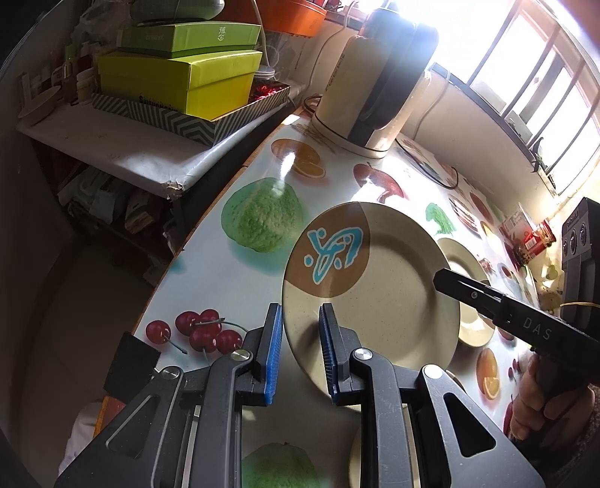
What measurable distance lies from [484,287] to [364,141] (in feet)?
0.885

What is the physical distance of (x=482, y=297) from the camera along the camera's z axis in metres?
0.112

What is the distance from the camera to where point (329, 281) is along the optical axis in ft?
0.465

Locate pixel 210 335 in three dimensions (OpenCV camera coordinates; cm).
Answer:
(-6.1, 5.8, 14.4)

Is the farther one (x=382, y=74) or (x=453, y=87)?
(x=453, y=87)

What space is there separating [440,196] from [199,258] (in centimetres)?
40.4

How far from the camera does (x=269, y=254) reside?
7.51 inches

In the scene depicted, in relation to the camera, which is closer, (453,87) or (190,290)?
(190,290)

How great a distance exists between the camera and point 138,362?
0.378ft

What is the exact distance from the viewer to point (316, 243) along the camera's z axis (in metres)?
0.143

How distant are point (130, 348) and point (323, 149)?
0.319 metres

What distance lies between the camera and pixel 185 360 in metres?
0.129

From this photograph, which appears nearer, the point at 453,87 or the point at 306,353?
the point at 306,353

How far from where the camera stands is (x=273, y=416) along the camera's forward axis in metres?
0.127

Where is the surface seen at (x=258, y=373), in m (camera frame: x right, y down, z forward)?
(-0.014, 0.043, 0.072)

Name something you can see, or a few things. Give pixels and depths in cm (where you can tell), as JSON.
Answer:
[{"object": "fruit-print table", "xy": [240, 285], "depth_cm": 17.0}, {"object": "red packet", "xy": [525, 237]}]

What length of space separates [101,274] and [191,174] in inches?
30.42

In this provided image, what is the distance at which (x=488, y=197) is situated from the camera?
0.525 m
